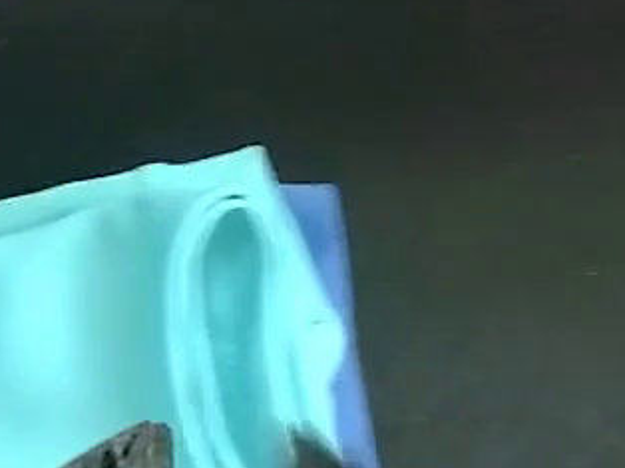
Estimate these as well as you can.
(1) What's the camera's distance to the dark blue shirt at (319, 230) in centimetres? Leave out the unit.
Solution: 24.9
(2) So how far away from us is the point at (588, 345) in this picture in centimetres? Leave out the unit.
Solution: 25.6
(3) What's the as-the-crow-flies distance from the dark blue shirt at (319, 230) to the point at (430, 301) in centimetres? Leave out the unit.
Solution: 3.6
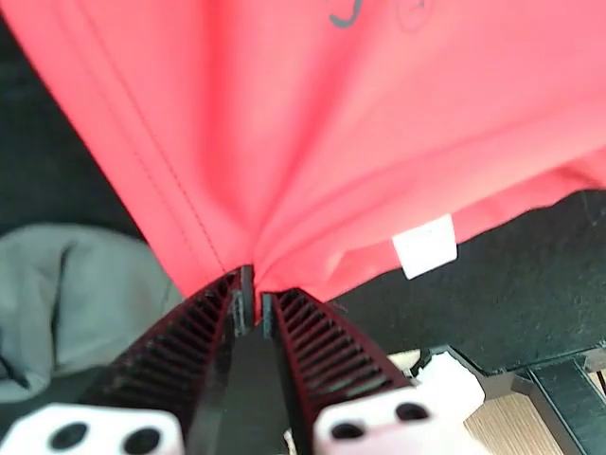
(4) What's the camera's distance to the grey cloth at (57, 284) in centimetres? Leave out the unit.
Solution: 18.3
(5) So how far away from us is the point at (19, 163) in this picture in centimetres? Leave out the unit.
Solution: 16.0
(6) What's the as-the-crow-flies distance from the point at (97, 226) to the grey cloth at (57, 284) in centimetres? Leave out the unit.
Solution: 3.3
